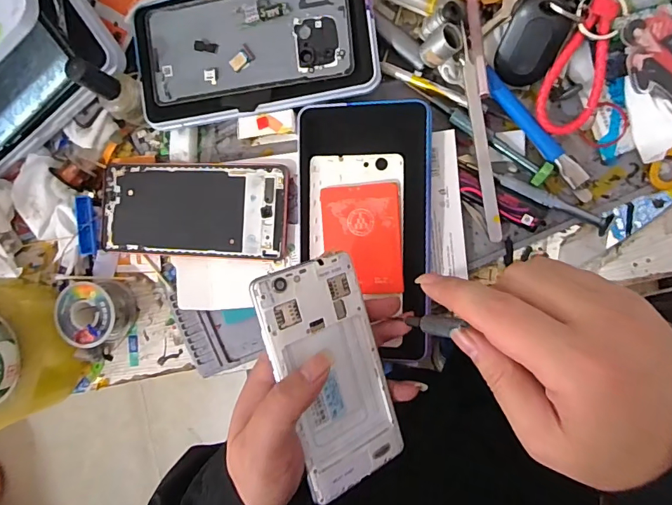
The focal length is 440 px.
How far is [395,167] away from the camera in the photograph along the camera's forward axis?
1.043 ft

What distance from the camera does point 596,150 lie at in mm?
310

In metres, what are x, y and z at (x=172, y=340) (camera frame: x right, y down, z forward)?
(-0.142, 0.077, 0.384)

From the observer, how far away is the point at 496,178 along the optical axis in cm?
31.5

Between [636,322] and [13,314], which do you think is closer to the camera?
[636,322]

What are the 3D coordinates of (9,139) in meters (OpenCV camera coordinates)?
(-0.270, -0.094, 0.370)

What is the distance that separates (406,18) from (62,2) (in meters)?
0.261

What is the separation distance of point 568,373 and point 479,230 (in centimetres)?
16.8

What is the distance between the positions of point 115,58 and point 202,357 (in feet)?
0.822

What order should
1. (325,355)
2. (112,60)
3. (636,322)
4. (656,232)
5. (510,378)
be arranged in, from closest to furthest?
1. (636,322)
2. (510,378)
3. (325,355)
4. (656,232)
5. (112,60)

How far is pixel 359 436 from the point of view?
281 mm

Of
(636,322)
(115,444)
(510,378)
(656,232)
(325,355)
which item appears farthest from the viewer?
(115,444)

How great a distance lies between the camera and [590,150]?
1.019ft

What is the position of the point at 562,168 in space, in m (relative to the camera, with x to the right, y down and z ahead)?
(0.161, -0.059, 0.304)

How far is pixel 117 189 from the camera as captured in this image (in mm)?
373

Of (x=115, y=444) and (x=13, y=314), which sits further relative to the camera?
(x=115, y=444)

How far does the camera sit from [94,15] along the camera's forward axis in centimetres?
34.6

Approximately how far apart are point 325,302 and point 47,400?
0.279 m

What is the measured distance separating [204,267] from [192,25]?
189 millimetres

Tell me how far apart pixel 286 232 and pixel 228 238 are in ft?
0.156

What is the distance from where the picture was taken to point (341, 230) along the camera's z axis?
1.062 feet

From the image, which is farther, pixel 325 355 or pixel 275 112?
pixel 275 112

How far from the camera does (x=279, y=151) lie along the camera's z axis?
359 mm
